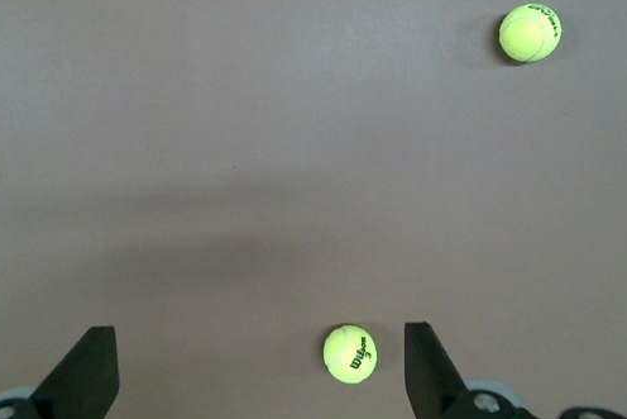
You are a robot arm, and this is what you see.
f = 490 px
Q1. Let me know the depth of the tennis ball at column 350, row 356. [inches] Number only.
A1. 23.7

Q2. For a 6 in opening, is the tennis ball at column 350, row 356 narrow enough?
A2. yes

